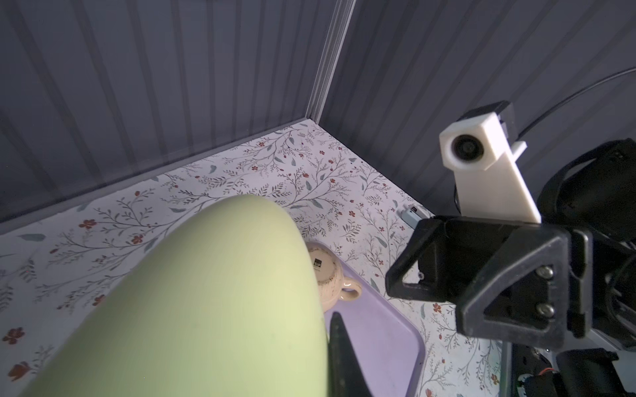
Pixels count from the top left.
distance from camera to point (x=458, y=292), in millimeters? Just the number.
186
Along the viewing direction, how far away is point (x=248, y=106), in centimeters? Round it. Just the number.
57
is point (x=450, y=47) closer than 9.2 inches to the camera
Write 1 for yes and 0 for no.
0
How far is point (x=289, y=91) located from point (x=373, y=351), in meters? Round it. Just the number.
0.62
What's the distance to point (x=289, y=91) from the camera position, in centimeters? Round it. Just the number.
65
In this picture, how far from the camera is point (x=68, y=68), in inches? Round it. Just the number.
12
